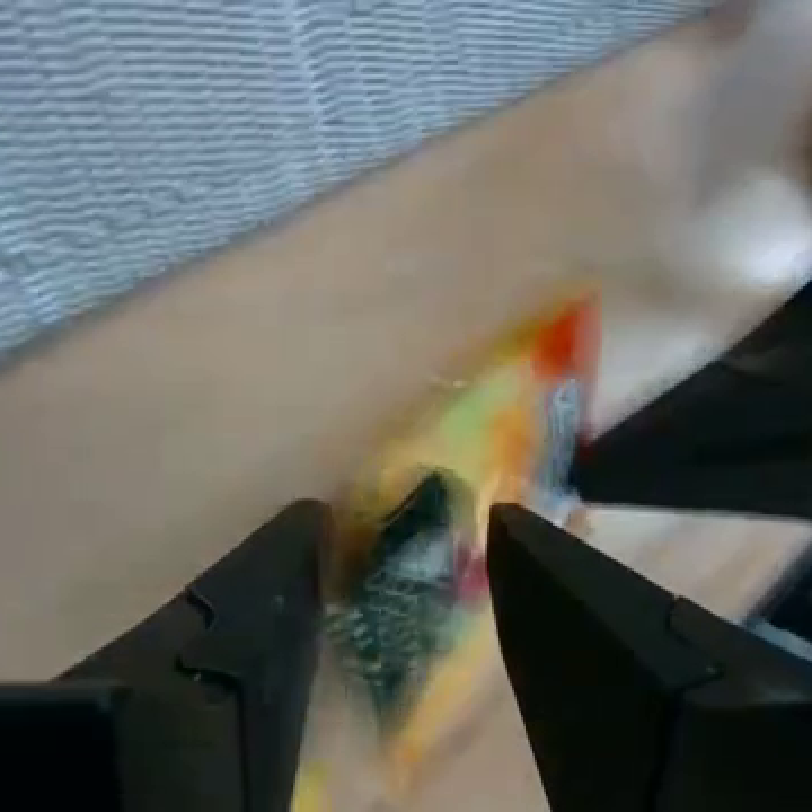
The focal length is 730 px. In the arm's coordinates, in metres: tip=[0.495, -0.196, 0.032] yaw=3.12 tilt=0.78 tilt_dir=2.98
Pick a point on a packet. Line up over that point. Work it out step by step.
Packet: pixel (447, 531)
Where the gripper would land: (354, 504)
Error right in the picture: about 0.018 m
Error up in the picture: about -0.012 m
Picture right, in the arm's axes = (cos(yaw), sin(yaw)) = (cos(3.12), sin(3.12)) = (-1.000, 0.022)
Picture up, in the arm's axes = (-sin(yaw), cos(yaw)) = (-0.022, -1.000)
Move = error right * picture right + error up * picture up = 0.018 * (-1.000, 0.022) + (-0.012) * (-0.022, -1.000) = (-0.018, 0.012) m
Goal = tip + move = (0.495, -0.196) + (-0.018, 0.012) = (0.477, -0.184) m
Length of the move = sqrt((-0.018)^2 + 0.012^2) = 0.022 m
Lined up to begin with (within 0.02 m)? 0.022 >= 0.02, so no
